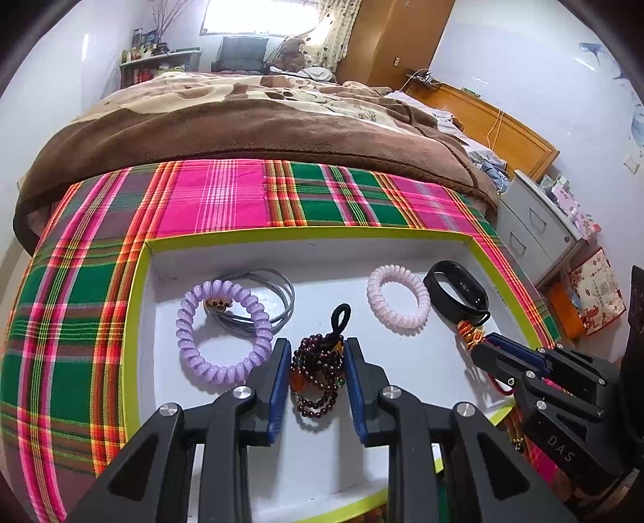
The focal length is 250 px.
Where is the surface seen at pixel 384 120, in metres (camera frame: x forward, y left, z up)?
(0.897, -0.290, 0.709)

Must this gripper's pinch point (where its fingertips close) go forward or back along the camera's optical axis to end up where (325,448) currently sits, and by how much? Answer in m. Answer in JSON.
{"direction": "back", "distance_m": 0.027}

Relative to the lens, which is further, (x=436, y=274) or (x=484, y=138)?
(x=484, y=138)

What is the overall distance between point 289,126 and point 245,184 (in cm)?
43.1

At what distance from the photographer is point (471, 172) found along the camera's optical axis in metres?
0.756

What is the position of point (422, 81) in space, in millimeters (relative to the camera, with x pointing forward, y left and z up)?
(1371, -828, 1617)

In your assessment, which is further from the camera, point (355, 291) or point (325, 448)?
point (355, 291)

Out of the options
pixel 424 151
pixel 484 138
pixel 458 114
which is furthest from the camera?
pixel 458 114

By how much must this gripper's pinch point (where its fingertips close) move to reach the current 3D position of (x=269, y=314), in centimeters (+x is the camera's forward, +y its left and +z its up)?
(1.4, 2.9, 1.5)

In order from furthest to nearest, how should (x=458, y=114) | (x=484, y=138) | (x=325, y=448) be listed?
(x=458, y=114)
(x=484, y=138)
(x=325, y=448)

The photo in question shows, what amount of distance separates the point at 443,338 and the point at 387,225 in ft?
0.408

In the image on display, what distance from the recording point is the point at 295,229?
6.01 inches

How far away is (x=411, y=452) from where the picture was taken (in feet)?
0.159

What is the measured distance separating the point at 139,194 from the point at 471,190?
92.0cm

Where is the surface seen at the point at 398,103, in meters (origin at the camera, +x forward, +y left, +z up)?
(1.039, -0.429, 0.965)

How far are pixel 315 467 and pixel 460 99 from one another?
2061mm

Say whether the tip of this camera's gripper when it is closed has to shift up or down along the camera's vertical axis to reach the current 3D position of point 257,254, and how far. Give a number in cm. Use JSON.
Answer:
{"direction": "up", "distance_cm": 5.2}

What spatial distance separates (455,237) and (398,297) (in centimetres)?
9.6

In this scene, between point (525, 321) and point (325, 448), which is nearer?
point (325, 448)

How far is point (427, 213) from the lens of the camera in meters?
0.284

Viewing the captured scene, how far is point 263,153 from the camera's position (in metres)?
0.490

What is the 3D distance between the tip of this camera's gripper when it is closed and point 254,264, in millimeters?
66

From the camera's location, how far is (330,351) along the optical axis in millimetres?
116

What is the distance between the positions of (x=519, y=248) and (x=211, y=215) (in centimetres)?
108.9

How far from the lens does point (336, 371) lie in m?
0.114

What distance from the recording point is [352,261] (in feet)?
0.600

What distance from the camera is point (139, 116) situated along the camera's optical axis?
1.295 feet
